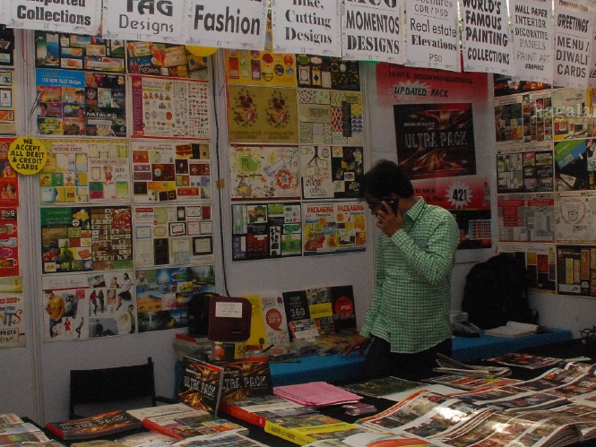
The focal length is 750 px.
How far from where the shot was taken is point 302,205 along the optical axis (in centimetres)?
467

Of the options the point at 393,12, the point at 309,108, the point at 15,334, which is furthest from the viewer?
the point at 309,108

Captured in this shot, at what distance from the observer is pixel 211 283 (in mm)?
4288

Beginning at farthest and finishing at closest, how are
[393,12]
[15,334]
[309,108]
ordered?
[309,108], [15,334], [393,12]

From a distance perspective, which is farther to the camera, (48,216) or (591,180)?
(591,180)

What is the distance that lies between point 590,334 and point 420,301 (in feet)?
3.71

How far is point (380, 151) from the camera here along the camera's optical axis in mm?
5035

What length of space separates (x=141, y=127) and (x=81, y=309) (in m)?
1.01

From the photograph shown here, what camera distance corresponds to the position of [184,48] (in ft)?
13.8

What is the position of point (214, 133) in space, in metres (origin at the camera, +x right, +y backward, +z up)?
(-0.48, -4.30, 0.51)

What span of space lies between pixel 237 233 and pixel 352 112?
117 centimetres

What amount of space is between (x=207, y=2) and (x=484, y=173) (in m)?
3.84

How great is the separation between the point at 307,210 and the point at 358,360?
39.0 inches

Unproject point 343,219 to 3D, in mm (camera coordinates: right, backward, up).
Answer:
(292, -4836, 29)

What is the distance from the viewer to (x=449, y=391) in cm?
270

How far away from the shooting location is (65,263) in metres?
3.81

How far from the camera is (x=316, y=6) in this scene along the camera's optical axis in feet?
7.40

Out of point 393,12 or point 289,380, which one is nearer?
point 393,12

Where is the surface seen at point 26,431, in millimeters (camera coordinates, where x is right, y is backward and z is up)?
(-853, -2349, -653)

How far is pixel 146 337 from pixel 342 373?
3.59 ft

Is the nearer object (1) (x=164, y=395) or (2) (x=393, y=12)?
(2) (x=393, y=12)

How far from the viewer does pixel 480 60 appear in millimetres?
2679

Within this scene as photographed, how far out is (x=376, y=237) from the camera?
16.3ft
